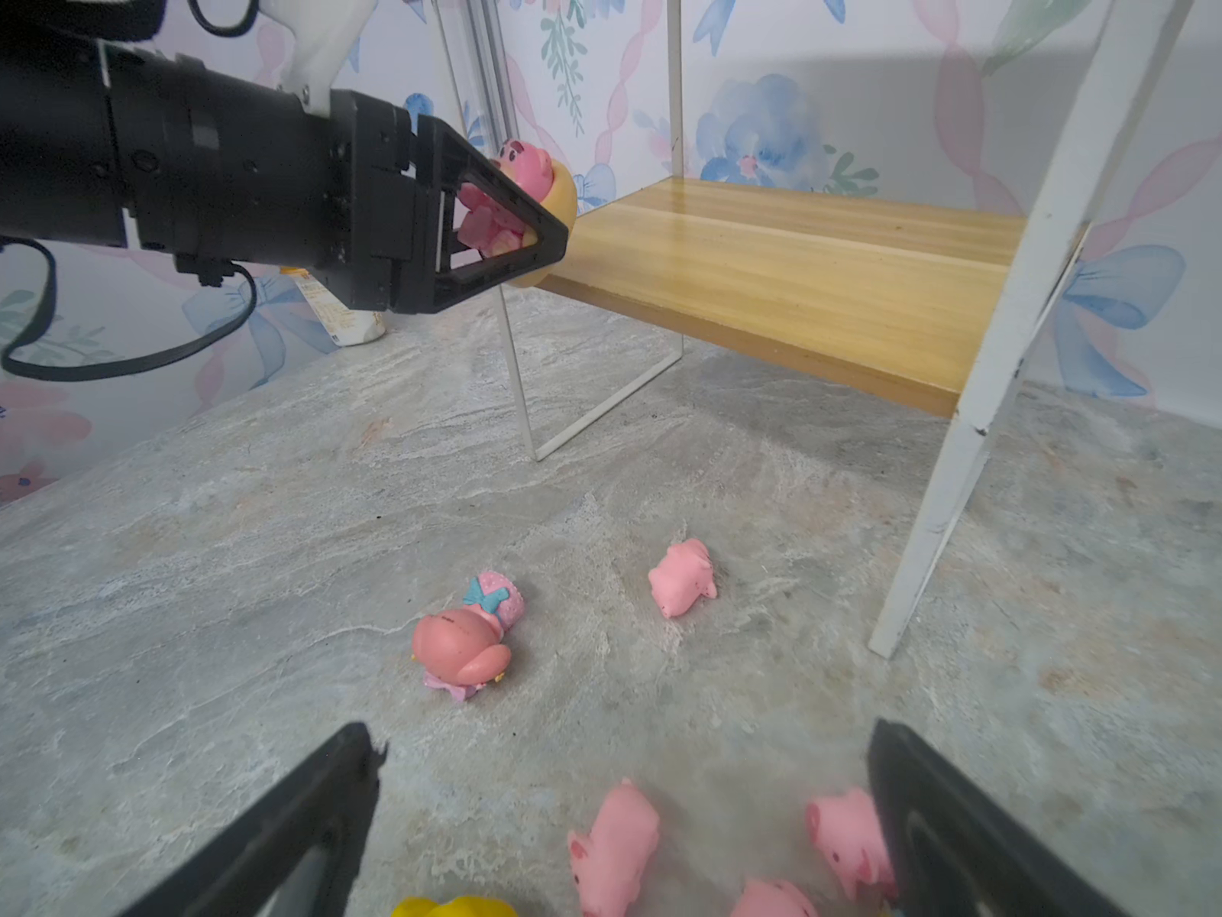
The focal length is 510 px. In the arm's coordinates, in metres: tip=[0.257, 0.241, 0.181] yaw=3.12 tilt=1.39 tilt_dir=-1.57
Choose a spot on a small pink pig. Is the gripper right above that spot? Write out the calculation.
Small pink pig: at (609, 854)
Going straight down, the gripper lands: below the picture
Error right in the picture ~ -0.022 m
Error up in the picture ~ 0.030 m
Picture right, in the arm's axes = (cos(yaw), sin(yaw)) = (cos(3.12), sin(3.12)) = (-1.000, 0.022)
Picture up, in the arm's axes = (-sin(yaw), cos(yaw)) = (-0.022, -1.000)
Move = error right * picture right + error up * picture up = -0.022 * (-1.000, 0.022) + 0.030 * (-0.022, -1.000) = (0.021, -0.030) m
Goal = tip + move = (0.257, 0.241) + (0.021, -0.030) = (0.278, 0.211) m
Distance to move = sqrt(0.021**2 + (-0.030)**2) = 0.037 m
Lined up (within 0.02 m)? 0.037 >= 0.02, so no
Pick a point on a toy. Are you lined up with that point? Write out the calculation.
Toy: at (680, 578)
Going straight down, the gripper lands: below the picture
Error right in the picture ~ 0.015 m
Error up in the picture ~ 0.157 m
Picture right, in the arm's axes = (cos(yaw), sin(yaw)) = (cos(3.12), sin(3.12)) = (-1.000, 0.022)
Picture up, in the arm's axes = (-sin(yaw), cos(yaw)) = (-0.022, -1.000)
Move = error right * picture right + error up * picture up = 0.015 * (-1.000, 0.022) + 0.157 * (-0.022, -1.000) = (-0.018, -0.157) m
Goal = tip + move = (0.257, 0.241) + (-0.018, -0.157) = (0.239, 0.084) m
Distance to move = sqrt((-0.018)**2 + (-0.157)**2) = 0.158 m
Lined up (within 0.02 m)? 0.158 >= 0.02, so no
